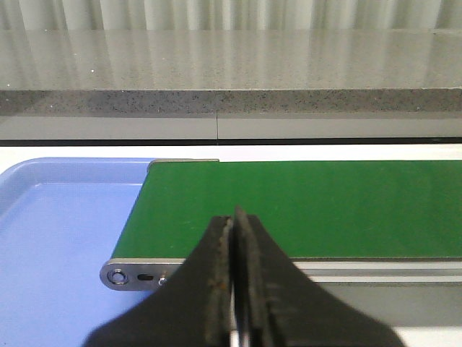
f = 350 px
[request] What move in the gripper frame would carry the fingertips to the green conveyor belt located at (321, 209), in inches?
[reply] 3.2 right; 3.0 down; 6.9 forward
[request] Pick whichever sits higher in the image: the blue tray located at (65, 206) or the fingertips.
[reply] the blue tray located at (65, 206)
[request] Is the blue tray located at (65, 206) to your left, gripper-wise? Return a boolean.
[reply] true
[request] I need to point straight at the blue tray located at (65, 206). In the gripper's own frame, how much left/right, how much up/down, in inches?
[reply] 7.7 left; 5.2 down
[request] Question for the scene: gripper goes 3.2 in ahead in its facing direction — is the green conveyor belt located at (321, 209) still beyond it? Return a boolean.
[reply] true
